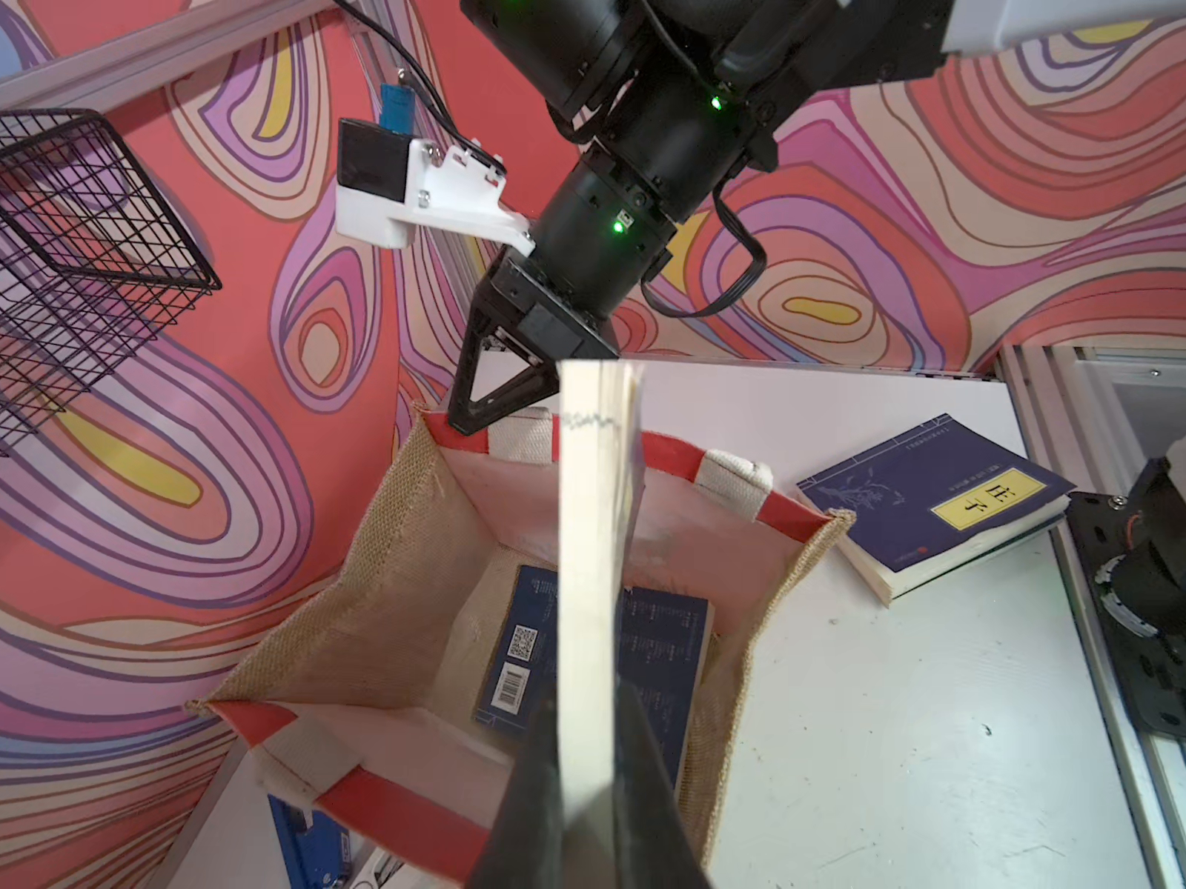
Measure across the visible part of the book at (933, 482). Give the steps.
Real size ≈ 14.0 cm
Edge pixels: (908, 430), (971, 559)
Size in pixels = √((971 − 908)² + (559 − 430)²) = 144 px
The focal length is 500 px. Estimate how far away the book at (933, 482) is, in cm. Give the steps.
Depth = focal length × real size ÷ size in pixels = 500 × 14.0 ÷ 144 = 48.6 cm
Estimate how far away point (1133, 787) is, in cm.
34.8
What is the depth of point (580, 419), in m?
0.076
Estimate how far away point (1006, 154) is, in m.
0.476
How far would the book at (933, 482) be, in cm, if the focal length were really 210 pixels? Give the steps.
Depth = focal length × real size ÷ size in pixels = 210 × 14.0 ÷ 144 = 20.4 cm
